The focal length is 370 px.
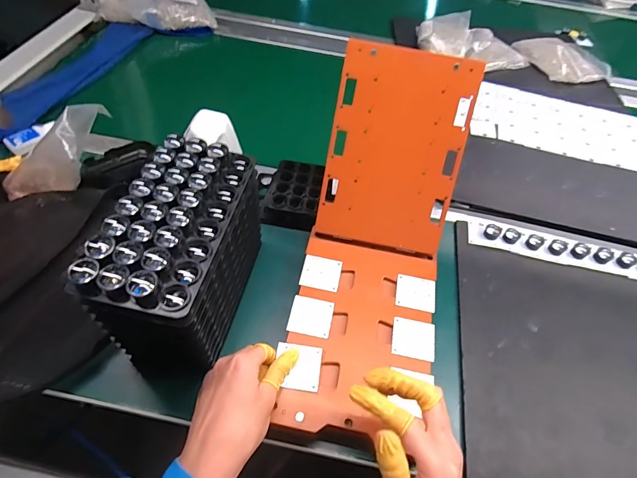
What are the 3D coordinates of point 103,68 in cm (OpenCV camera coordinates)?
(-42.3, -33.6, 74.4)

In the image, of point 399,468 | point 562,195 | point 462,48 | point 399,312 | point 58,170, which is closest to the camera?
point 399,468

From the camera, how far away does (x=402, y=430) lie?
0.274 meters

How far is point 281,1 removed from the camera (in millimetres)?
1330

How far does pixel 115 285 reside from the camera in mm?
296

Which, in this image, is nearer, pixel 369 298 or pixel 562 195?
pixel 369 298

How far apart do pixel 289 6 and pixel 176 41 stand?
646mm

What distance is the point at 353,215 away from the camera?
483 millimetres

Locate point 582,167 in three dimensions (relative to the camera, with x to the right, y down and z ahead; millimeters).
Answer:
(455, -123, 639)

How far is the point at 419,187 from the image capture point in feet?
1.522

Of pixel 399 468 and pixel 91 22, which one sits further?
pixel 91 22

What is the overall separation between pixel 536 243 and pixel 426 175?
0.725ft

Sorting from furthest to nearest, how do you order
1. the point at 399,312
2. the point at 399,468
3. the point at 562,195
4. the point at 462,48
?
the point at 462,48
the point at 562,195
the point at 399,312
the point at 399,468

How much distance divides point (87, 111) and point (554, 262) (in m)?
0.683

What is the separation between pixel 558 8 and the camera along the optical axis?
3.855 feet

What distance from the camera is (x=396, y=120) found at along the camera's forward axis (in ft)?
1.472

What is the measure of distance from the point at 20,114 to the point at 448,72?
68.3 centimetres

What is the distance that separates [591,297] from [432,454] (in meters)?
0.395

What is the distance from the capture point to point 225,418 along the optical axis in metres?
0.319

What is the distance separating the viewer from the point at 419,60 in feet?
1.412

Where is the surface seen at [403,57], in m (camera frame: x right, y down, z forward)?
(0.099, -0.209, 0.432)

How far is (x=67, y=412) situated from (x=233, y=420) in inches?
31.39

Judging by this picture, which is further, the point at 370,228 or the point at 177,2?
the point at 177,2
